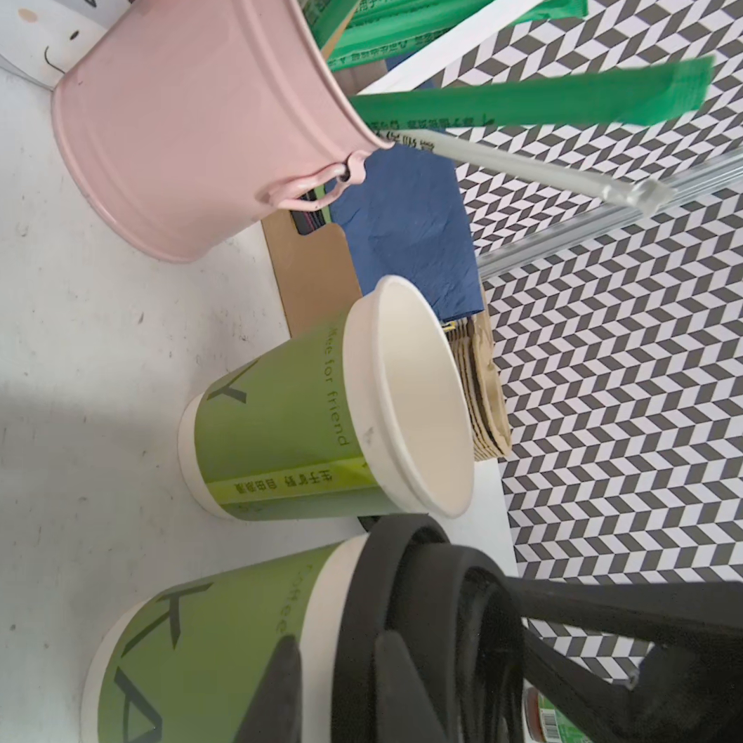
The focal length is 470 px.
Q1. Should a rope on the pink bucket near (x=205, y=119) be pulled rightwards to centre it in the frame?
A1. Yes.

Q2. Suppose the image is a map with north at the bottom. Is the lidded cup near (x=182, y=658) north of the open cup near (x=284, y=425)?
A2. Yes.

